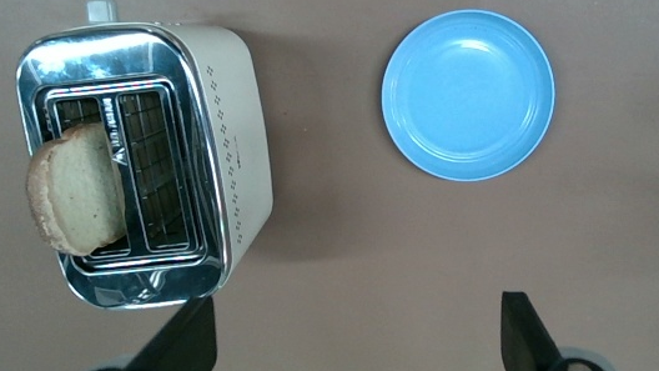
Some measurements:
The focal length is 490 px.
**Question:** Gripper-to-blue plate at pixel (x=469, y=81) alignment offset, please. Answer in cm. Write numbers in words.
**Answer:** Right by ten centimetres, up by seven centimetres

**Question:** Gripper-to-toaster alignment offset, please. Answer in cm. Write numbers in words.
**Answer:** Left by seventeen centimetres, up by seven centimetres

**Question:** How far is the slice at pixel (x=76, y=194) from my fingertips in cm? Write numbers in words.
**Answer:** Thirty-three centimetres

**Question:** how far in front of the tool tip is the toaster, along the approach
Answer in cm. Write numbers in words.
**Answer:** Twenty-three centimetres

